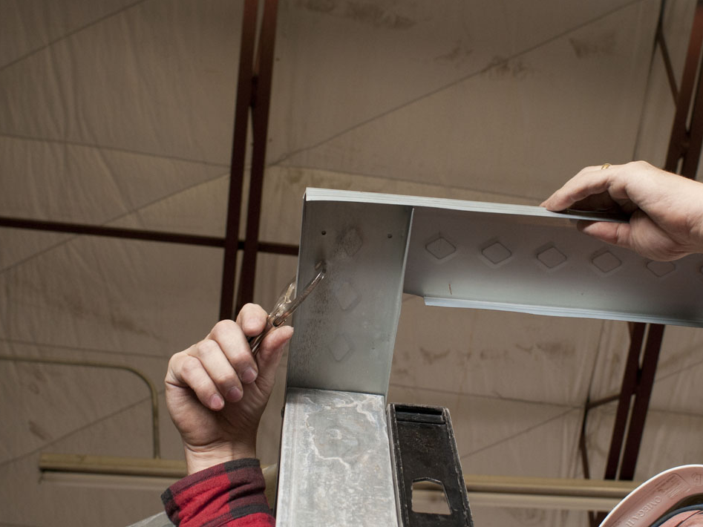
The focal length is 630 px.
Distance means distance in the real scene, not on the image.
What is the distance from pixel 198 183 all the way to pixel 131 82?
675 mm

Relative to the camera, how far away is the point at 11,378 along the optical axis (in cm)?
415

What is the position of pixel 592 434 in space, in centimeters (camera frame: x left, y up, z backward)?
(-162, -115, -417)

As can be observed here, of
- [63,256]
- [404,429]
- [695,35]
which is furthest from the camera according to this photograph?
[63,256]

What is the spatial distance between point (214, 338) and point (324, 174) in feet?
9.99

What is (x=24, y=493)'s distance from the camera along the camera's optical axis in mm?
4373

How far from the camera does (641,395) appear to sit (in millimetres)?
3820

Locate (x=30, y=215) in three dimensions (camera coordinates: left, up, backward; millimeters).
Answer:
(1928, 288, -3886)

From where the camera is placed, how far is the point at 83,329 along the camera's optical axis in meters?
4.06

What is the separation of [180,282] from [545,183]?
7.68 feet

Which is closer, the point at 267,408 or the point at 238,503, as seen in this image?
the point at 238,503

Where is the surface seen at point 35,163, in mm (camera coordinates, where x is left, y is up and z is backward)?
(1856, 587, -3800)

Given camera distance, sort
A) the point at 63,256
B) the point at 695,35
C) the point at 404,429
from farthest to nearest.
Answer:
1. the point at 63,256
2. the point at 695,35
3. the point at 404,429

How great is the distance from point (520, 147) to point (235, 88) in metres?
1.73

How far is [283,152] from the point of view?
3786 mm

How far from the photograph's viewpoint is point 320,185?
3.79 meters

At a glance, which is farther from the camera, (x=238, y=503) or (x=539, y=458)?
(x=539, y=458)

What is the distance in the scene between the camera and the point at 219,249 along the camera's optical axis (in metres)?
3.95

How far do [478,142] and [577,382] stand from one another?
1698 mm

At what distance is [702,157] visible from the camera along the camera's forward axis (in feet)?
12.1

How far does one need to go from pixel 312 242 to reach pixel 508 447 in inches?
154

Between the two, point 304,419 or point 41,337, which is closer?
point 304,419

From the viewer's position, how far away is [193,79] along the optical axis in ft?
12.1
